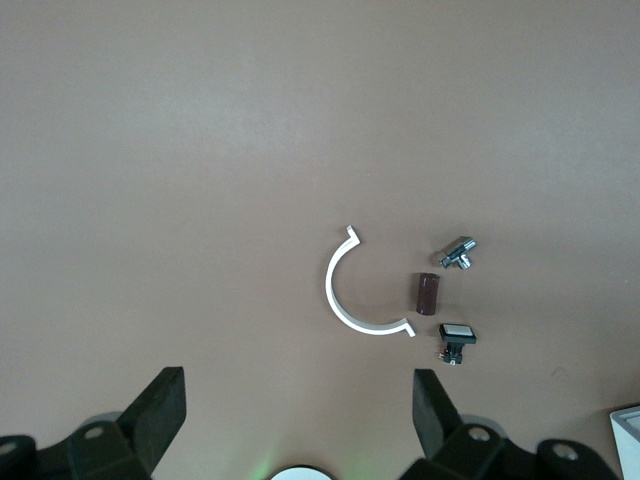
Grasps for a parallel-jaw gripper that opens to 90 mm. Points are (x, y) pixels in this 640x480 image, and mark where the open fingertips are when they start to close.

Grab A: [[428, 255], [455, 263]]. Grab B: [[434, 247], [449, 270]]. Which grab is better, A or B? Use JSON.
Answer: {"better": "B", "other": "finger_hits_object"}

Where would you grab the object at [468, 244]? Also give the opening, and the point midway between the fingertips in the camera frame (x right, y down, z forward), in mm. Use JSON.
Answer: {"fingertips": [[448, 239], [467, 271]], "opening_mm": 59, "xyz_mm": [209, 18, 599]}

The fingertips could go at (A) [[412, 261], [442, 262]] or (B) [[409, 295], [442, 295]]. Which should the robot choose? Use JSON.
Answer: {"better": "B", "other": "misses"}

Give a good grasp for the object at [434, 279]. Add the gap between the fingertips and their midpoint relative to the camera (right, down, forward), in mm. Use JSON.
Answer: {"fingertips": [[410, 291], [441, 294]], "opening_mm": 48, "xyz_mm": [163, 77, 613]}

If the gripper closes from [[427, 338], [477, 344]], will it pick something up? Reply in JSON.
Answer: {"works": true}

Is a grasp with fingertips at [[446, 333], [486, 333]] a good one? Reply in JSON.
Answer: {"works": false, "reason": "finger_hits_object"}

